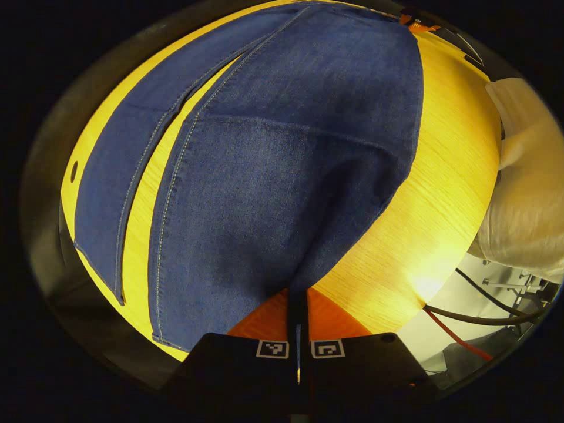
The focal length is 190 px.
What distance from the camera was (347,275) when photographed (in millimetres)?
120

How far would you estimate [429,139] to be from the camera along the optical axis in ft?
0.343

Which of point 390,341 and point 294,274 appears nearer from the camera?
point 390,341

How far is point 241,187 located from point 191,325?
0.534ft

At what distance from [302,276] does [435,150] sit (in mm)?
152

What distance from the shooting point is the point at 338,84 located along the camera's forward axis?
0.112 metres

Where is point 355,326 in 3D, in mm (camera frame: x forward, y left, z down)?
(76, -37, 69)

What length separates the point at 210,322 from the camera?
136 mm

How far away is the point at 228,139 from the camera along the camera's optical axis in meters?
0.128

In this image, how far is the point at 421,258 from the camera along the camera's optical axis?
111mm

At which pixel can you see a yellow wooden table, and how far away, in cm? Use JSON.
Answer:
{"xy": [440, 176], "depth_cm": 10.5}

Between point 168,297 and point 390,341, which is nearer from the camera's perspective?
point 390,341

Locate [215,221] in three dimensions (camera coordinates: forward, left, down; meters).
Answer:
(0.131, 0.049, 0.008)

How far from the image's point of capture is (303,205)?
121 millimetres

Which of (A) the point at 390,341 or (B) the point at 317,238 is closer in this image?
(A) the point at 390,341

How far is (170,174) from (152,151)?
0.043 meters

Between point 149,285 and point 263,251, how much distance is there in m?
0.146

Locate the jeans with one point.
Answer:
[362, 63]

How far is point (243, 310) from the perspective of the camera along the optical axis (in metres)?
0.130
